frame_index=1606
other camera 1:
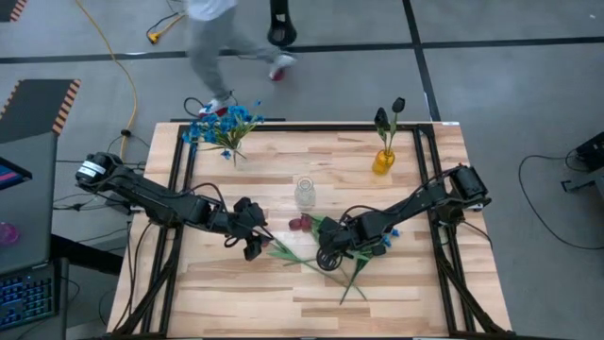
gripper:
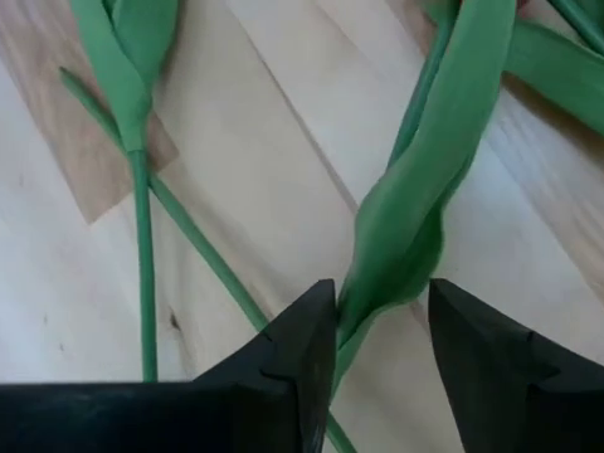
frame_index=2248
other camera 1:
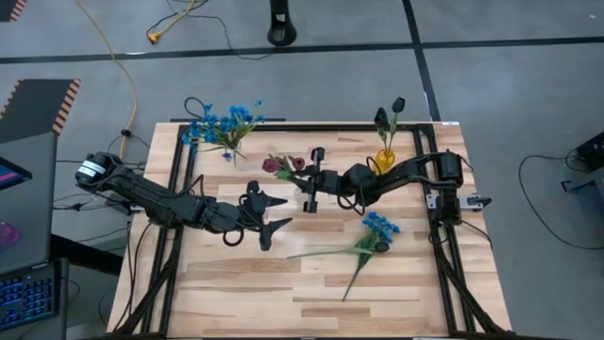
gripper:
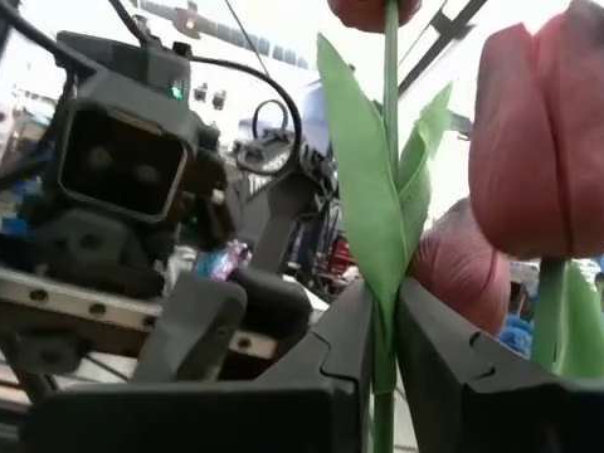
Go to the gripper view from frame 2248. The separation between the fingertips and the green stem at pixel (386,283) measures 1 centimeter.
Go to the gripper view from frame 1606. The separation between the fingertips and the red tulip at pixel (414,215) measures 2 centimeters.
